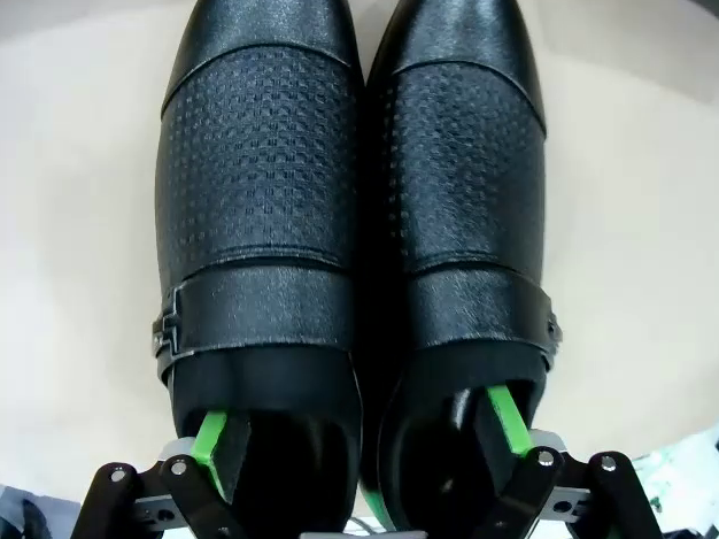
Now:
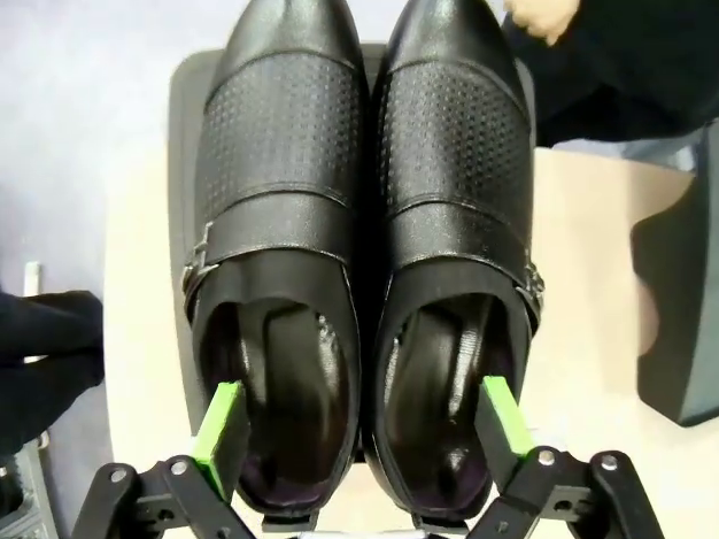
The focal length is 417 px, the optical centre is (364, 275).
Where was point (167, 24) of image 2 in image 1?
out of view
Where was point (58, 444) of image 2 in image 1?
out of view
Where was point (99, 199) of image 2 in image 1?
out of view
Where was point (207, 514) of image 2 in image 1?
on the gripper
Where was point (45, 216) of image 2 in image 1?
out of view
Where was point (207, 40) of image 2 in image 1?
out of view
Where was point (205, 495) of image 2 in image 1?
on the gripper
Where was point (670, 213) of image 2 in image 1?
out of view
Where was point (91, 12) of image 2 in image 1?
out of view
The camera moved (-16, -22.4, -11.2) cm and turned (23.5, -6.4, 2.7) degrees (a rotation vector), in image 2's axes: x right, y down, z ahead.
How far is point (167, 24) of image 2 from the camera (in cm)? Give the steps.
Same point in image 1: out of view, so can't triangulate
Depth by eye ≈ 118.3 cm
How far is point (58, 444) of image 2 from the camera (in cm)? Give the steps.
Same point in image 1: out of view, so can't triangulate
Depth by eye ≈ 111.2 cm
